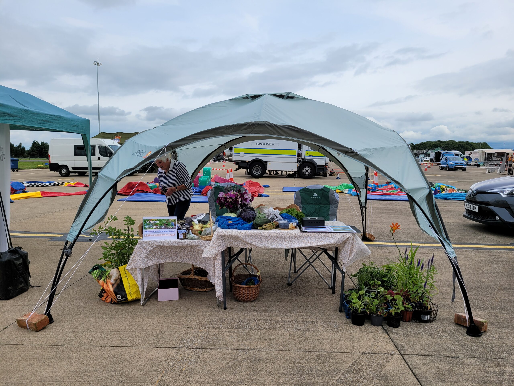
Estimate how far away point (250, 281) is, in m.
4.117
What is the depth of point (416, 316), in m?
3.582
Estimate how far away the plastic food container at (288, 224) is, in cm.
394.9
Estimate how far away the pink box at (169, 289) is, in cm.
404.7
